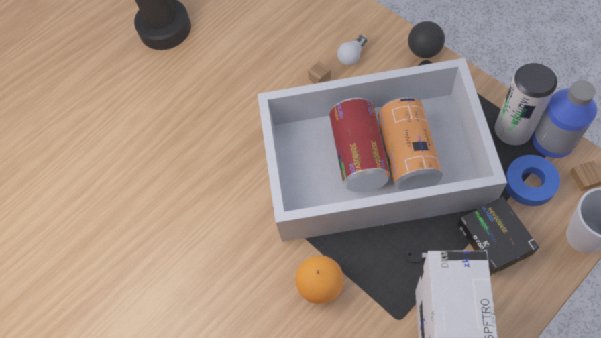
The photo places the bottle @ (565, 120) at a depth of 79.0 cm.
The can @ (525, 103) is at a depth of 78.5 cm.
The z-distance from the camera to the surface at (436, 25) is 92.7 cm.
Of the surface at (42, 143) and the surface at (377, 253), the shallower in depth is the surface at (377, 253).
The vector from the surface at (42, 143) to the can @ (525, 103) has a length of 71.6 cm.
